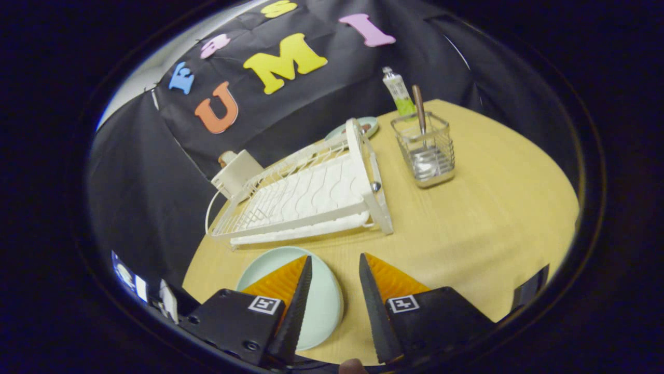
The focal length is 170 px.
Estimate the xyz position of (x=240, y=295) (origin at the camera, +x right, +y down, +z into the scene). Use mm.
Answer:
(-52, 65, 61)

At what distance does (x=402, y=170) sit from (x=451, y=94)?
2.457 ft

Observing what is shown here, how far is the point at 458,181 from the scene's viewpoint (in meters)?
0.21

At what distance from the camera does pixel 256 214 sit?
41.4 cm

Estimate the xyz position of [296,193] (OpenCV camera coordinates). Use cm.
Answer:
(-9.7, 0.7, 40.0)

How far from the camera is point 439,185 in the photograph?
22.9 centimetres

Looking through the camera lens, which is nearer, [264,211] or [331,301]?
[331,301]

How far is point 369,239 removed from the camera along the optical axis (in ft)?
0.71

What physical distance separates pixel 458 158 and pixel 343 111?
60.9 cm

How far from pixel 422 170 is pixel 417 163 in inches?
0.60

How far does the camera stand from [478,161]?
0.719ft

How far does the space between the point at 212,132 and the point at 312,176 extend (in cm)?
81.5

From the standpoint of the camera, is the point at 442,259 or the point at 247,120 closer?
the point at 442,259

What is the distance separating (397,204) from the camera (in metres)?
0.24

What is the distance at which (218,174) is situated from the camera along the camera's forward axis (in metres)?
0.52

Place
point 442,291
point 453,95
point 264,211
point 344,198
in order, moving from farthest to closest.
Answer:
point 453,95, point 264,211, point 344,198, point 442,291

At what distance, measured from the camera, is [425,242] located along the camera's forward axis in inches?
6.76
